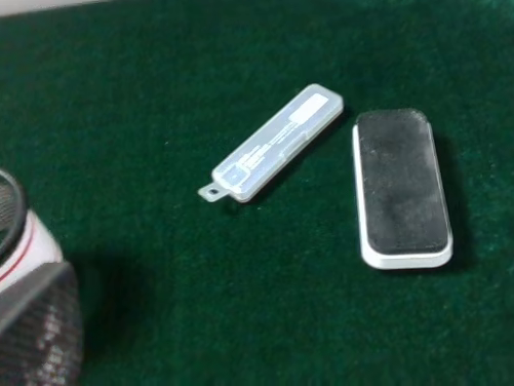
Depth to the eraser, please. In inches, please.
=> Around 17.5 inches.
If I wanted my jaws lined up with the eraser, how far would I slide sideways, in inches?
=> Right 3.2 inches.
